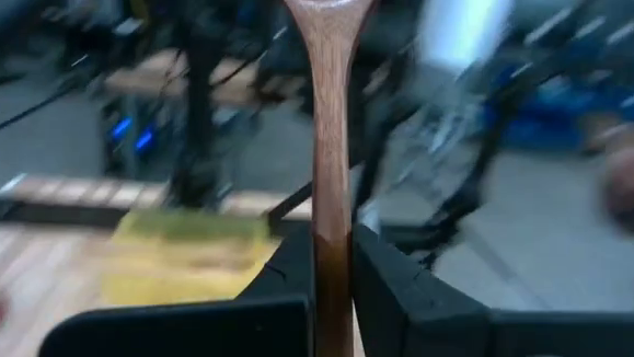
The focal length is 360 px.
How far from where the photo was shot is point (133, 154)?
234.6 cm

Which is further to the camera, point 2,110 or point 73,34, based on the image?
point 73,34

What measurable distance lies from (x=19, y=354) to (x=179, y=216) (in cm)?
30.7

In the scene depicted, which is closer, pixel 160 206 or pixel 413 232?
pixel 160 206

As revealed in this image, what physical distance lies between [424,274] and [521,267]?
2699 millimetres

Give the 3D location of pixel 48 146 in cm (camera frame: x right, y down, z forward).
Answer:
(-205.3, -24.7, 264.9)

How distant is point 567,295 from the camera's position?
2.180m

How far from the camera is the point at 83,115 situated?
3.297 meters

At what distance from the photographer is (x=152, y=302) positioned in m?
0.539

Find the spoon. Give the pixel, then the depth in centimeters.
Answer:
(330,111), 10.5 centimeters

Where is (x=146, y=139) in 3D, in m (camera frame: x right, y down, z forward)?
(-1.196, -0.272, 2.453)

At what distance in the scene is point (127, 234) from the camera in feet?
1.995

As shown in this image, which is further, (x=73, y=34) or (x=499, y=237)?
(x=73, y=34)

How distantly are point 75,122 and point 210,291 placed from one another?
10.968 feet

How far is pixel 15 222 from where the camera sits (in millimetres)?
650

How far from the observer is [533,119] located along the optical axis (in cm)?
380.6

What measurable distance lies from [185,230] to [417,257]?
21.05 inches

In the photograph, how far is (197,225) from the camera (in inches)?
27.18
